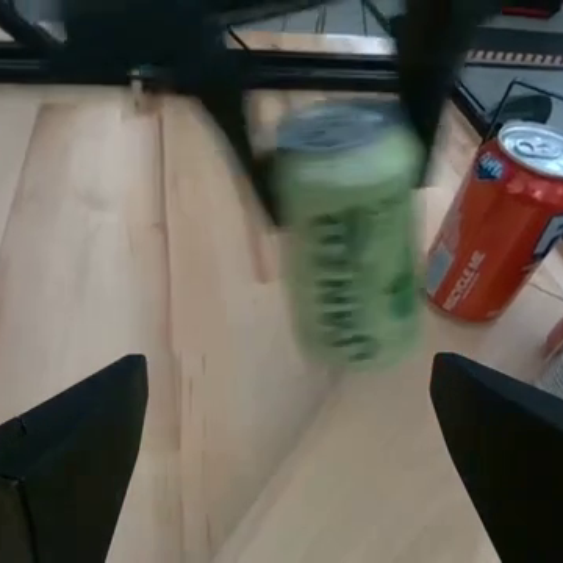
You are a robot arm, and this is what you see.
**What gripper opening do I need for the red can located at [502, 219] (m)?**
0.060 meters.

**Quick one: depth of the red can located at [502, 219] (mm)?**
288 millimeters.

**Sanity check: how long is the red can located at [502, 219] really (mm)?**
129 millimeters.

